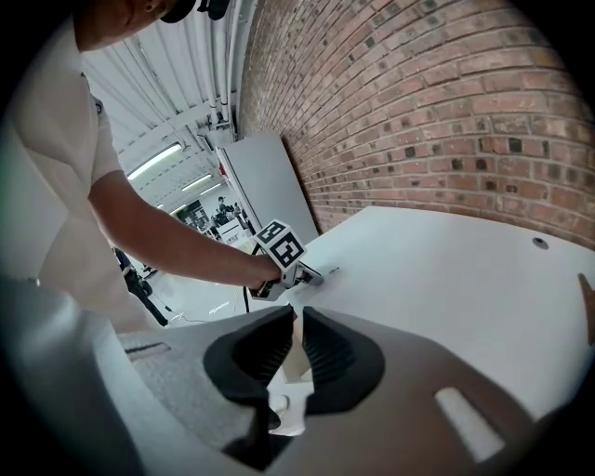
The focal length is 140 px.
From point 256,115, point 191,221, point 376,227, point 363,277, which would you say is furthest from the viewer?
point 191,221

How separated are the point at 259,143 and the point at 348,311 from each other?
1322 millimetres

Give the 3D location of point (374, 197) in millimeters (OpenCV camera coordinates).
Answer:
(416, -216, 700)

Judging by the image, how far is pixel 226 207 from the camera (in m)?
4.195

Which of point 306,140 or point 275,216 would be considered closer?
point 306,140

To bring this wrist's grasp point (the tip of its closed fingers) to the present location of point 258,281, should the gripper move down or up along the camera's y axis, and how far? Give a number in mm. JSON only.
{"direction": "down", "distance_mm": 33}

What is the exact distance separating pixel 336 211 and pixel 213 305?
2.081 metres

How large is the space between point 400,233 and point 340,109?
666 mm

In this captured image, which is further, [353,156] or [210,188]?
[210,188]

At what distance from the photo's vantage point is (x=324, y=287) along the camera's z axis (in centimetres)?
35.2

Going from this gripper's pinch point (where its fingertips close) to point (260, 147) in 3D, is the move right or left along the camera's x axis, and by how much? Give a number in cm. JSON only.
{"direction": "left", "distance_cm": 31.7}

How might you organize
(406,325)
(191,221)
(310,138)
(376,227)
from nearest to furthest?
(406,325) < (376,227) < (310,138) < (191,221)

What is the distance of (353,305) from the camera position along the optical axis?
27.2cm

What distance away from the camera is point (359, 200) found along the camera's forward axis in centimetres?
81.2

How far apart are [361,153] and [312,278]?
66.9 centimetres

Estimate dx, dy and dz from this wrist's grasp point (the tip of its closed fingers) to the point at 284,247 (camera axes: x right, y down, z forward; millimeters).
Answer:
(-18, -33, 148)

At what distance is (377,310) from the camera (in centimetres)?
23.8

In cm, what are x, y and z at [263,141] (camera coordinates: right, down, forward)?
(-30.3, -82.9, 106.4)

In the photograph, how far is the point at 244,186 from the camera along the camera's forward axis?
1098mm

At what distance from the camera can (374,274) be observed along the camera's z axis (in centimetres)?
32.1

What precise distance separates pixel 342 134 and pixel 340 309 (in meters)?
0.819

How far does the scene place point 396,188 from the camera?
1.805ft

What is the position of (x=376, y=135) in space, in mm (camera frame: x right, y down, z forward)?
(343, -450, 492)

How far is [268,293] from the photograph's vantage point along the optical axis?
10.91 inches

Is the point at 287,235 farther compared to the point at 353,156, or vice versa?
the point at 353,156

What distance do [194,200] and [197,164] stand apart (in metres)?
1.156

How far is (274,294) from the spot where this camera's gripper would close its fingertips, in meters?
0.196
